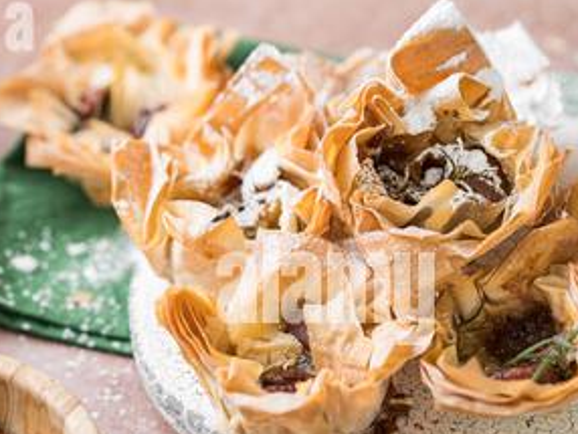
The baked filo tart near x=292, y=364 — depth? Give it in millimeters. I'd estimate 695 millimeters.
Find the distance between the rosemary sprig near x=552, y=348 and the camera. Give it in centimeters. Close to 68.1 centimeters.
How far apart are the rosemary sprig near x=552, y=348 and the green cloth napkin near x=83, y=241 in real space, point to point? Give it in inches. Just about 8.8 inches.
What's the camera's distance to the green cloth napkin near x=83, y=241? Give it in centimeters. The depth is 83.0 centimeters.
